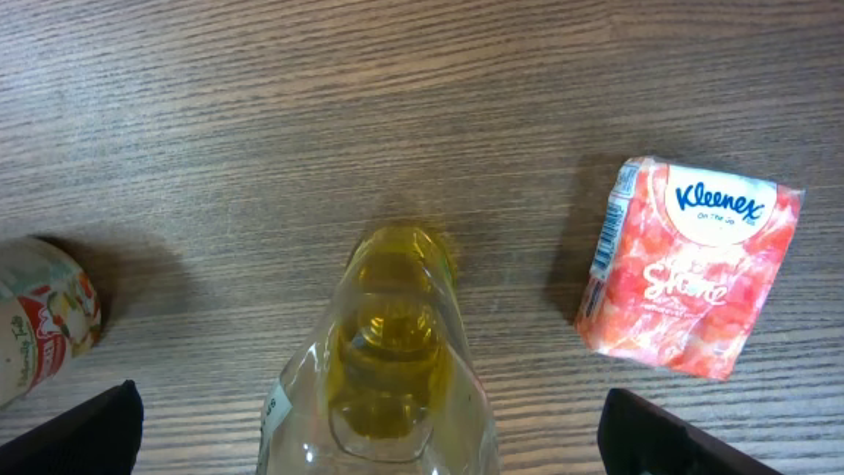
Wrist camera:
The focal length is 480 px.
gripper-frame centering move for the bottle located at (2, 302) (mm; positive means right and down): (-136, 23)
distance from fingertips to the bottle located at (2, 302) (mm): 157
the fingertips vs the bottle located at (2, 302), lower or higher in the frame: lower
